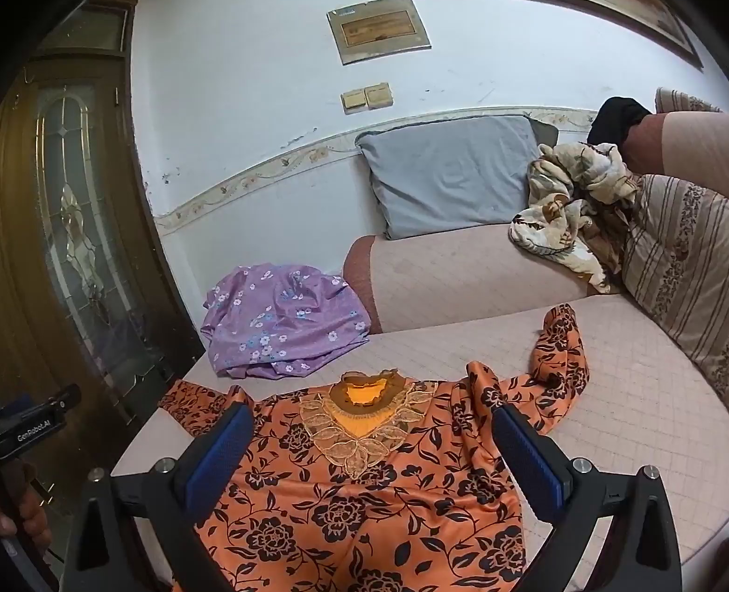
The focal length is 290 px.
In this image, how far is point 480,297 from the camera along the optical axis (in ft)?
2.38

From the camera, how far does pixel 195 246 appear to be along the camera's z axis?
1169 mm

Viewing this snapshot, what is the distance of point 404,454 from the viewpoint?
0.38m

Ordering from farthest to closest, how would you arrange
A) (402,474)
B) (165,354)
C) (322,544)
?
(165,354), (402,474), (322,544)

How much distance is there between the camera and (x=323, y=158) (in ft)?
3.12

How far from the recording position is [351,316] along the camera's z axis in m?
0.75

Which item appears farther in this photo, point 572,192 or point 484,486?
point 572,192

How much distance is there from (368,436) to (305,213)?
843 mm

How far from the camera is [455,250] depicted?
762mm

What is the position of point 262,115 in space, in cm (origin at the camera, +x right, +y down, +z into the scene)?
(-39.5, -71.0, 91.4)

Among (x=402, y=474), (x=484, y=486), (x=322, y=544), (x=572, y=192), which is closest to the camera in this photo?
(x=322, y=544)

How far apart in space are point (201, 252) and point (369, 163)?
2.810ft

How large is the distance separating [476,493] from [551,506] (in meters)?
0.31

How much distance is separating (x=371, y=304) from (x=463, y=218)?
383 mm

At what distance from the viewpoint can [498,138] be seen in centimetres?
74.3

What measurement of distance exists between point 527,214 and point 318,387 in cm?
72.6

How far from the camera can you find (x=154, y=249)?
1.05 meters

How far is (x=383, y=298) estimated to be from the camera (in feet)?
2.57

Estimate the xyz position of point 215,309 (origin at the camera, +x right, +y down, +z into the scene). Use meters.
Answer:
(-0.538, 0.041, 0.940)

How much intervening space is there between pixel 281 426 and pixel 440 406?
300 mm

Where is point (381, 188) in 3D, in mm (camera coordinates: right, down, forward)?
(52, -335, 853)

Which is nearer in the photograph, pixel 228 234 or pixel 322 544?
pixel 322 544

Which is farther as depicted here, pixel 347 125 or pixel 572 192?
pixel 347 125
